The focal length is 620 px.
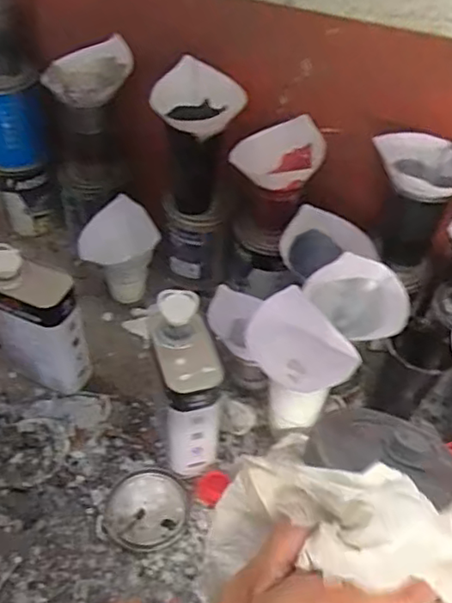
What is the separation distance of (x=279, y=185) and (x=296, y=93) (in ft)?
0.413

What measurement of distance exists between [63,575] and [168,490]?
14.7 centimetres

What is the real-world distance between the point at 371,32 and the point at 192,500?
1.879 ft

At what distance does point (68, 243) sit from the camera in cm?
99.0

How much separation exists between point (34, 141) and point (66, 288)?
0.984ft

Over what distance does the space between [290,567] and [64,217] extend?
756 mm

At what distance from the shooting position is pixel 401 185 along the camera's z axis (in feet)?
2.222

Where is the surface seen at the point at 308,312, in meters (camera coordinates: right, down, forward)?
(0.094, 0.012, 0.701)

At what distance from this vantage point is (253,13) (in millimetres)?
749

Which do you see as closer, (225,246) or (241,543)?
(241,543)

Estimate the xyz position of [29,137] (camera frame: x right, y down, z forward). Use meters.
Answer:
(-0.281, -0.234, 0.883)

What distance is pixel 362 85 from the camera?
755 millimetres

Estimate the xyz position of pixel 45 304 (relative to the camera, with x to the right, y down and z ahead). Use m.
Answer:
(-0.202, 0.003, 0.686)

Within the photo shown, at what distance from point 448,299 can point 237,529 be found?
498mm

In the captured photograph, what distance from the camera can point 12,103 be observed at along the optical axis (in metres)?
0.840

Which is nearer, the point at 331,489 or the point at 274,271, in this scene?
the point at 331,489

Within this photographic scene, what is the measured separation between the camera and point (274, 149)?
2.737 ft

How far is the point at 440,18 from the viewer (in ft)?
2.186

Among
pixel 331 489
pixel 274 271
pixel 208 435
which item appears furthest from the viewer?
pixel 274 271

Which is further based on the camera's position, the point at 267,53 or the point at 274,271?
the point at 274,271

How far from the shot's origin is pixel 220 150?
80.3cm

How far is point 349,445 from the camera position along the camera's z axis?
0.374 metres

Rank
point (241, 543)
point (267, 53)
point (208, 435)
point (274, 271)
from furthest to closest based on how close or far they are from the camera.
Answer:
point (274, 271), point (267, 53), point (208, 435), point (241, 543)
